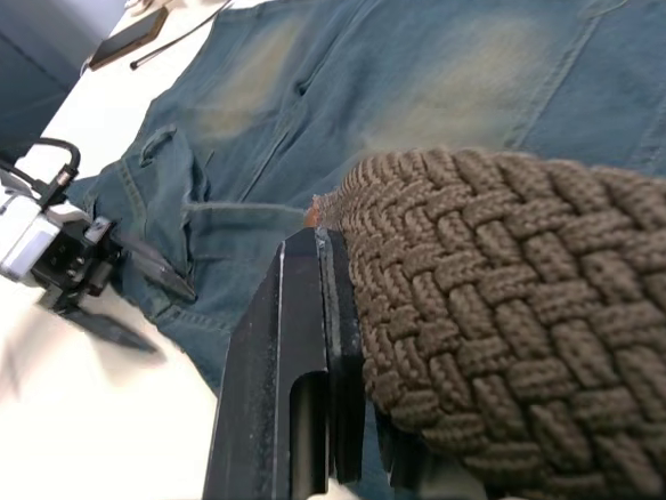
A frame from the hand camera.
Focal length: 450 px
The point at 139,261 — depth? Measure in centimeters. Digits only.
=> 34.6
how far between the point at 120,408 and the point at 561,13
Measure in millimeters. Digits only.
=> 435
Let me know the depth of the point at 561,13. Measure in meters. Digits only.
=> 0.320
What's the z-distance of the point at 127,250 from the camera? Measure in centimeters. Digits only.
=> 35.9
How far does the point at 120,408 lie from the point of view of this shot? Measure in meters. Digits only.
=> 0.332
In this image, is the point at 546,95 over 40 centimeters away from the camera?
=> no
